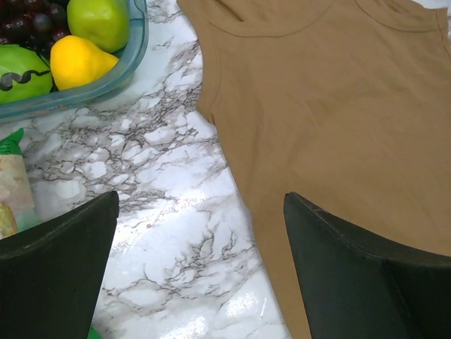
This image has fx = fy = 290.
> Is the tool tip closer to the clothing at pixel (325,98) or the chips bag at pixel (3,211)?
I'd say the chips bag.
